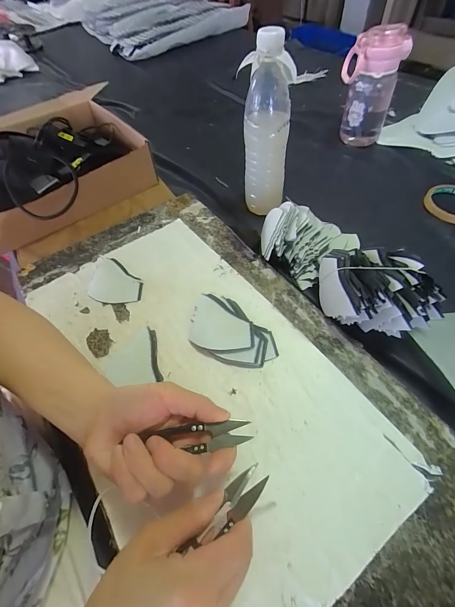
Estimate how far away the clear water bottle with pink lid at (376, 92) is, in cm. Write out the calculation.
Opposite edges: (391, 24), (346, 144)
True size: about 25.0 cm
Size in the image = sqrt((391 - 346)^2 + (144 - 24)^2) = 128 px
Focal length: about 290 px
Depth = focal length * true size / size in the image = 290 * 25.0 / 128 = 56.6 cm
